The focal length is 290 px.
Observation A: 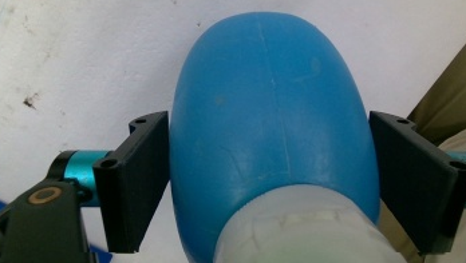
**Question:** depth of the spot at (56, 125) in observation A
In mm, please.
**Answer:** Approx. 226 mm

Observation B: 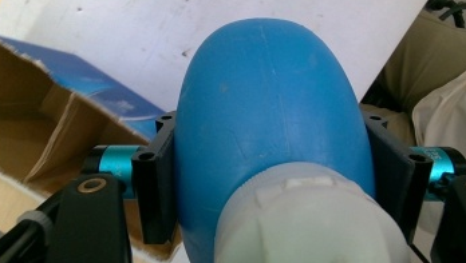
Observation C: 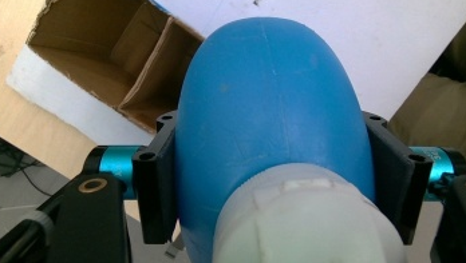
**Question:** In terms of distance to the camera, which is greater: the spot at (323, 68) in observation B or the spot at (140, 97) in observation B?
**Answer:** The spot at (140, 97) in observation B

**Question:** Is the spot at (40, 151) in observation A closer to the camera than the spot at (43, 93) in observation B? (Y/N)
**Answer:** Y

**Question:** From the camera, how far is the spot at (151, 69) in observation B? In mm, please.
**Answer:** Approx. 420 mm

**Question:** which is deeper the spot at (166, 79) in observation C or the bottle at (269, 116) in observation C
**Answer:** The spot at (166, 79) in observation C

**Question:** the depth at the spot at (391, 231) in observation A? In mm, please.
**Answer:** Approx. 391 mm

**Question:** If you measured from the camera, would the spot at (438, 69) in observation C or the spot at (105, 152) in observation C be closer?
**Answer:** The spot at (105, 152) in observation C

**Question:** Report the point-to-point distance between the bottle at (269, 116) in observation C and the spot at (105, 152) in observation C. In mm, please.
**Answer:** Approx. 51 mm

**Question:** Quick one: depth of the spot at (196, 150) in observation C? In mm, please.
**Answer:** Approx. 86 mm

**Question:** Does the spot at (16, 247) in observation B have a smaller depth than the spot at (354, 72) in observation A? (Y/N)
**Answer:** Y

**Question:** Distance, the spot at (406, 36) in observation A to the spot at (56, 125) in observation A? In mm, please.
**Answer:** Approx. 279 mm

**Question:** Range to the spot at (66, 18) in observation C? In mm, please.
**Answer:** Approx. 285 mm

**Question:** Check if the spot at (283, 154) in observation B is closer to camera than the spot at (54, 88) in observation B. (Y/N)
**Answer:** Y

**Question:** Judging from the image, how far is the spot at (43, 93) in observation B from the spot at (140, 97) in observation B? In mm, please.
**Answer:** Approx. 129 mm

